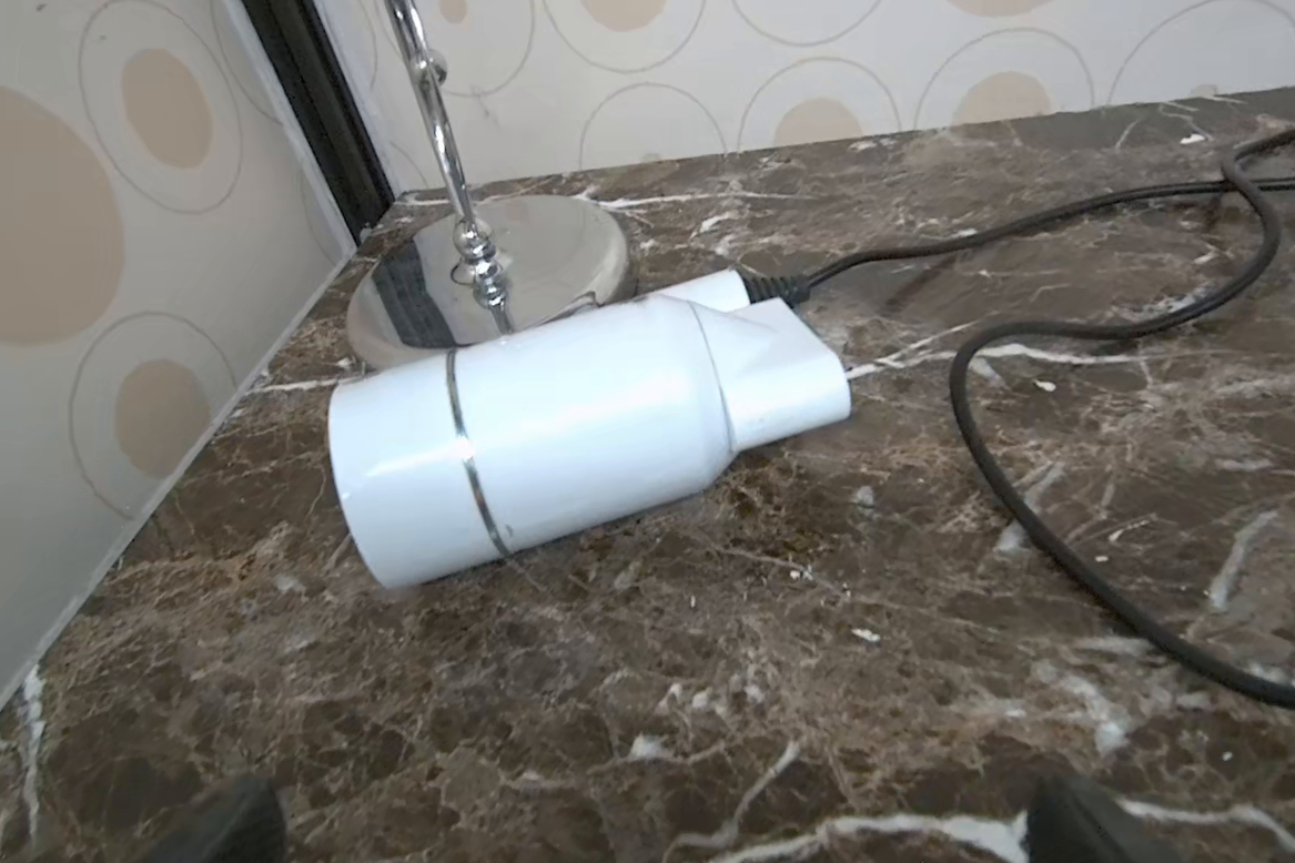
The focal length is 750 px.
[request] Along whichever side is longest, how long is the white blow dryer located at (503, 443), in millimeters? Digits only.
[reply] 154
